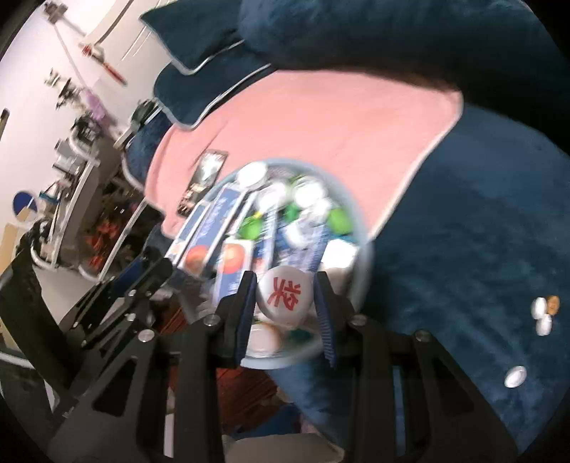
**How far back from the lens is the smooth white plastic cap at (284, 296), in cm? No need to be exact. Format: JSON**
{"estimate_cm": 11}

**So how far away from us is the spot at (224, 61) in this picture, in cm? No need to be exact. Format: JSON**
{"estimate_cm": 48}

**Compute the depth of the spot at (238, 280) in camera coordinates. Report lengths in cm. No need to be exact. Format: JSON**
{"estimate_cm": 22}

